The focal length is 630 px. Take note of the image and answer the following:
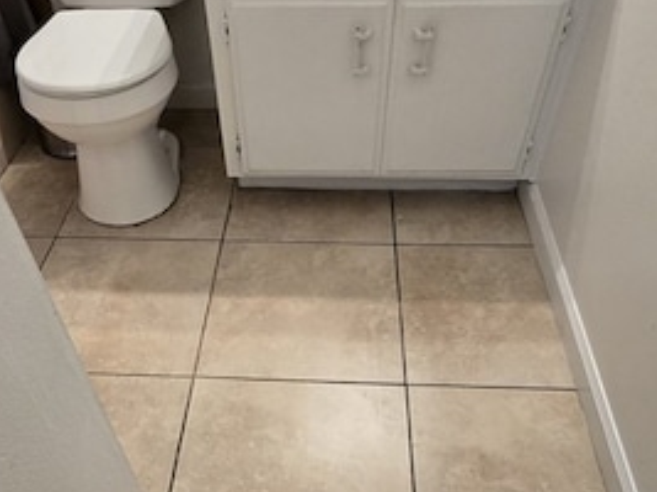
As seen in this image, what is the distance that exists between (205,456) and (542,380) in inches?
27.1

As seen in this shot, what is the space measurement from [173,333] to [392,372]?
1.60 feet

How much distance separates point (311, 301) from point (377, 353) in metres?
0.21

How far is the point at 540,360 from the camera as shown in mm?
1328

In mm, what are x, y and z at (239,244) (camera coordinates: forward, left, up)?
(1617, 233, -11)

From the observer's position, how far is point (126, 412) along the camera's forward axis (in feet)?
3.95

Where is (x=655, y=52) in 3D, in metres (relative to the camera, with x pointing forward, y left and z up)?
(1.06, -0.49, 0.28)

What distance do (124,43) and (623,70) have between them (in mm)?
1039

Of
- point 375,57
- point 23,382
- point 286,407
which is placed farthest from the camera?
point 375,57

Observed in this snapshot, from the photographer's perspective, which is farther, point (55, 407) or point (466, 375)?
point (466, 375)

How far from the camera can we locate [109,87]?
137 centimetres

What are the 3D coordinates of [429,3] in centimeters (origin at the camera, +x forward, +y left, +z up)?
(137, -19, 46)

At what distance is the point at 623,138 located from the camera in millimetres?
1148

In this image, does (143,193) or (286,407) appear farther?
(143,193)

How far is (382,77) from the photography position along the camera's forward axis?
1480 millimetres

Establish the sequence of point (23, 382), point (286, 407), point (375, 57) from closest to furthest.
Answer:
point (23, 382) → point (286, 407) → point (375, 57)

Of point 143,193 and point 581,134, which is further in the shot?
point 143,193

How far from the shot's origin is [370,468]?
43.8 inches

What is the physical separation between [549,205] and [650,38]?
0.50m

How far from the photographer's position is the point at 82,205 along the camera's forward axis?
5.59 ft

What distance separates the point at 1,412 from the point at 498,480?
0.87 metres

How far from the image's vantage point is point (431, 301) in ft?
4.80

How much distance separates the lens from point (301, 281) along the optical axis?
1511 mm
